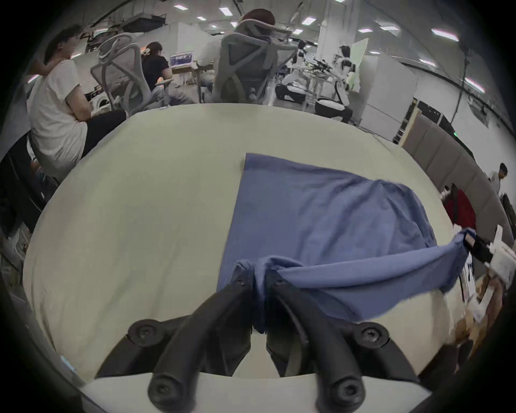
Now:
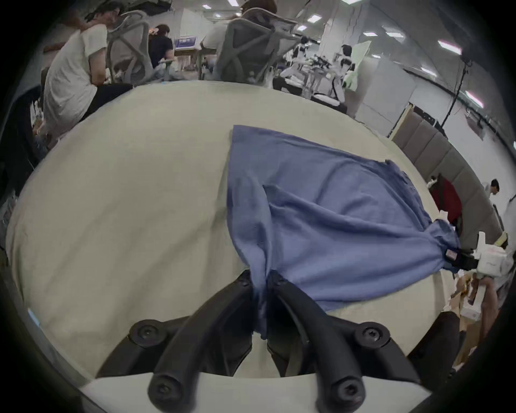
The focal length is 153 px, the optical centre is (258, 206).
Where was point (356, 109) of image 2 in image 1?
[362, 111]
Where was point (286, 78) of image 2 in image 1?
[288, 85]
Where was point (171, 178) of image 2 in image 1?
[174, 258]
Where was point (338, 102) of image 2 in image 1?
[342, 106]
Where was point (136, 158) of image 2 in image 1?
[137, 227]
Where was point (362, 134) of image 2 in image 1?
[372, 150]
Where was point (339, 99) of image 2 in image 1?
[343, 102]
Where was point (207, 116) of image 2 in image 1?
[205, 162]
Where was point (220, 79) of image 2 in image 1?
[220, 99]
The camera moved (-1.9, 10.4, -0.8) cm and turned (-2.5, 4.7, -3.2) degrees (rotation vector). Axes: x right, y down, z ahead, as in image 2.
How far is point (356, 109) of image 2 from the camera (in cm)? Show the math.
In image 1: (362, 111)
Lens distortion: too large to triangulate
Depth ~ 226.5 cm
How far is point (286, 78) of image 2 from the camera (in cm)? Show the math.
In image 1: (288, 85)
Lens distortion: too large to triangulate
Depth ~ 261.6 cm
